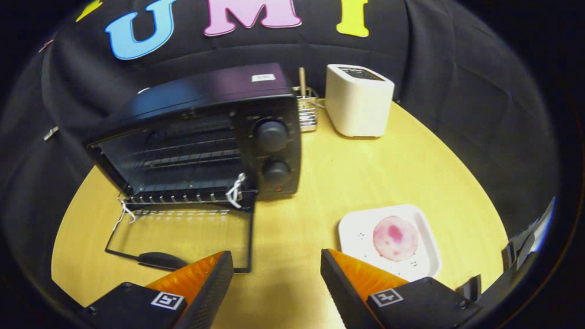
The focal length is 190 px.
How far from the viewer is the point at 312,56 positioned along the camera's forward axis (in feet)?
2.144

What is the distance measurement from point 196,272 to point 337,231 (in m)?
0.215

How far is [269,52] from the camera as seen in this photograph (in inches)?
23.98

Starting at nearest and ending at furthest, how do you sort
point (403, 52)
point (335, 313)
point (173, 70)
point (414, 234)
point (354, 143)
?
point (335, 313) < point (414, 234) < point (354, 143) < point (173, 70) < point (403, 52)

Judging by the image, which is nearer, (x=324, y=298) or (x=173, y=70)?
(x=324, y=298)

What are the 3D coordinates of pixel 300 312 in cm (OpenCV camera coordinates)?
(1.5, 20.4, 16.6)

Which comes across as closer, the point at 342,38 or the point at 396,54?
the point at 342,38

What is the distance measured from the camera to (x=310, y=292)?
19.0cm

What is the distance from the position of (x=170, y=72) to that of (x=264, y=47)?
37.3cm

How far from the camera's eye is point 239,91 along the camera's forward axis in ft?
0.656

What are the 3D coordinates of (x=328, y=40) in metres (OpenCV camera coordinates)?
(0.155, -0.572, 0.613)

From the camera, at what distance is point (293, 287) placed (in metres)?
0.197

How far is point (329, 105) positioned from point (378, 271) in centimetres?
50.3

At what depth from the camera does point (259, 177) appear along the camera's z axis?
26.3 centimetres

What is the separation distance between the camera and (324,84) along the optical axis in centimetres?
75.1

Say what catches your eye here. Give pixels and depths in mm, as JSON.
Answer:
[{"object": "boxy toaster oven", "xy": [208, 132], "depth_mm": 347}, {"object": "round pink patty", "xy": [395, 238], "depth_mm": 238}, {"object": "square white plate", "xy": [427, 261], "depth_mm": 199}]

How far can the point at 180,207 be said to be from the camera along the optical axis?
0.969ft

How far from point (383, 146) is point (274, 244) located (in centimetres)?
35.4
